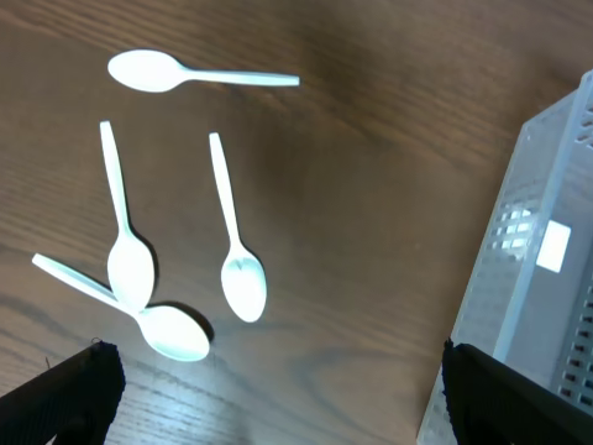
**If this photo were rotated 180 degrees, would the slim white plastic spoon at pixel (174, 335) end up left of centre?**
No.

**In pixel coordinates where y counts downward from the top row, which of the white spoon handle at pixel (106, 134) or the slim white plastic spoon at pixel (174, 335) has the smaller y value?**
The white spoon handle.

